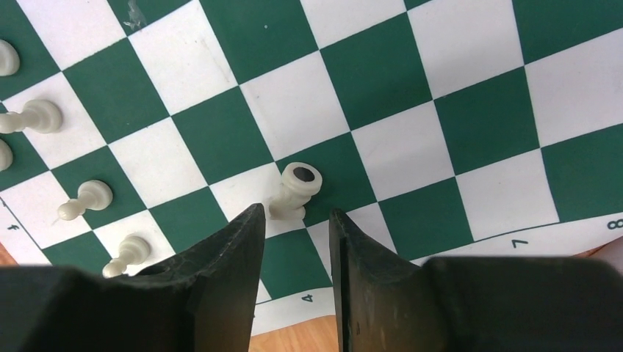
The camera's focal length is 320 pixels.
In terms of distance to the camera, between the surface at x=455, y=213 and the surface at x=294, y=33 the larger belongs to the surface at x=455, y=213.
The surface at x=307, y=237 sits 16.1 cm from the camera.
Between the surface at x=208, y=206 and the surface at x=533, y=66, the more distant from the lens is the surface at x=208, y=206.
